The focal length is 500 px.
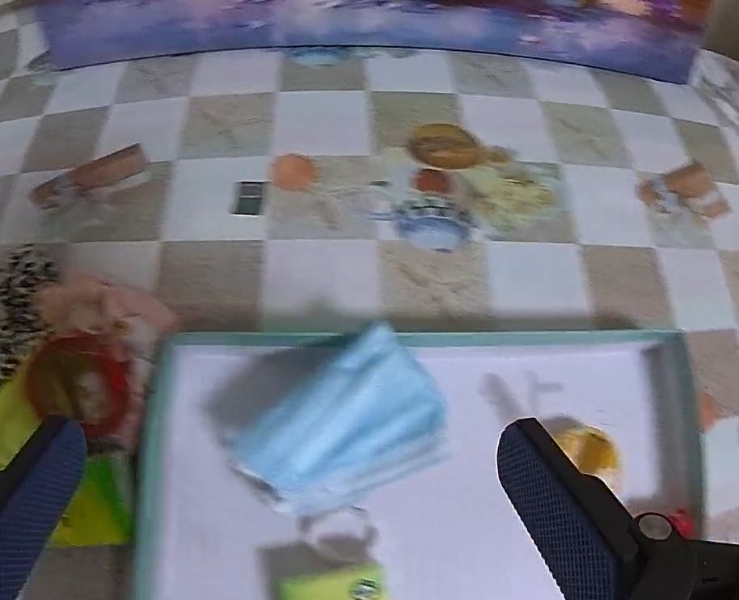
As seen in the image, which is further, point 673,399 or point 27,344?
point 673,399

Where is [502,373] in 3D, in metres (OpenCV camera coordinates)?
(0.073, 0.040, 0.263)

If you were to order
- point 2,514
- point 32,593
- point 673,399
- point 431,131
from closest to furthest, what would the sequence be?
point 2,514 → point 32,593 → point 673,399 → point 431,131

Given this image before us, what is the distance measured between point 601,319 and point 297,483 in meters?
0.20

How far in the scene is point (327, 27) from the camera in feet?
1.11

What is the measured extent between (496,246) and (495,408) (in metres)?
0.10

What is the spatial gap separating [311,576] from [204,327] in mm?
146

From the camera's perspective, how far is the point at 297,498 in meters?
0.22

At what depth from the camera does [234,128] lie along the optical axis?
31.7cm

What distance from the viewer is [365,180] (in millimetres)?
306

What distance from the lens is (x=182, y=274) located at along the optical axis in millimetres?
275

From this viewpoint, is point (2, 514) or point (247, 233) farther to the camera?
point (247, 233)

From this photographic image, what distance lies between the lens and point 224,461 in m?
0.23

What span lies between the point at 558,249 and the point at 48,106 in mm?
401

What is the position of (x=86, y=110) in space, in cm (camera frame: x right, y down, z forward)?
(-21.7, -14.9, 32.1)

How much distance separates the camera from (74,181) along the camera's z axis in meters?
0.29

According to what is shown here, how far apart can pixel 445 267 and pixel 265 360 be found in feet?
0.38

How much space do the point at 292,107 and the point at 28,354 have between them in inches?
9.34

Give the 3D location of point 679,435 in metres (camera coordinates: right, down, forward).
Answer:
(0.186, 0.080, 0.245)

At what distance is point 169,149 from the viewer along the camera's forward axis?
308 mm

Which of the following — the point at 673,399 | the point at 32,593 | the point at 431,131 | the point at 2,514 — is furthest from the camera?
the point at 431,131

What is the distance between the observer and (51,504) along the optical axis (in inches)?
3.04

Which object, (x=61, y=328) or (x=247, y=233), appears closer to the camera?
(x=61, y=328)
